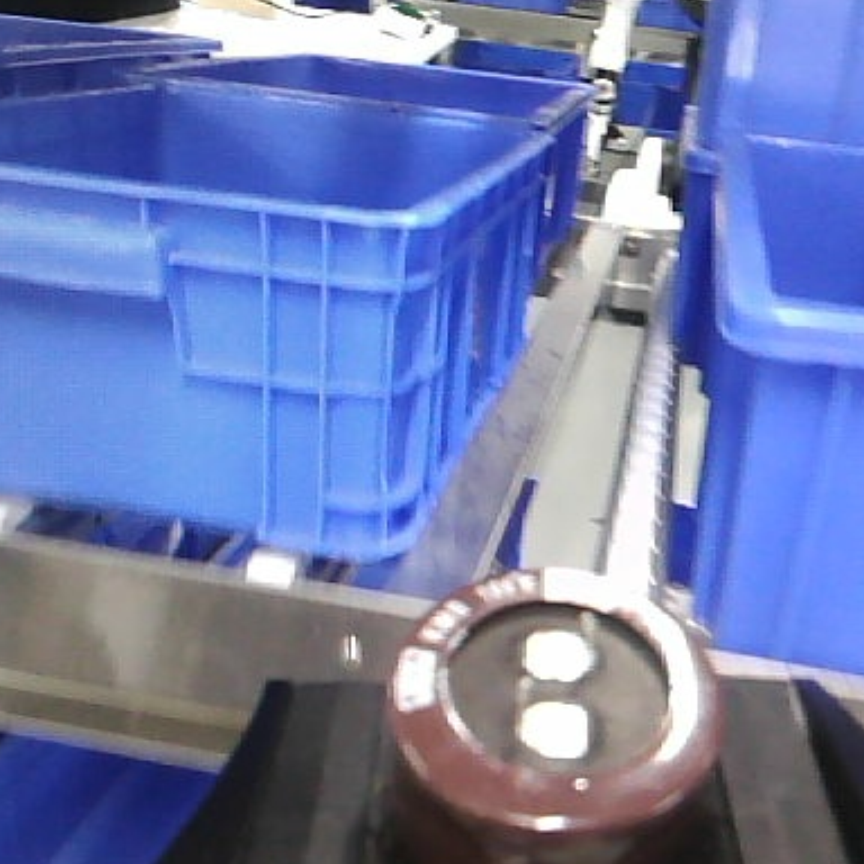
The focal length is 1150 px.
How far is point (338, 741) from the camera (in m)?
0.104
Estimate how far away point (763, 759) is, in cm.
10.1
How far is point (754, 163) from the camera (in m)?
0.804
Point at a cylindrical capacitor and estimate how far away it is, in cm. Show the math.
Location: (552, 698)
Endpoints: (394, 802), (700, 802)
Size in the image = 700 - 394 = 306 px
Real size ~ 2.6 cm
Depth = focal length * real size / size in the image = 1150 * 2.6 / 306 = 9.8 cm
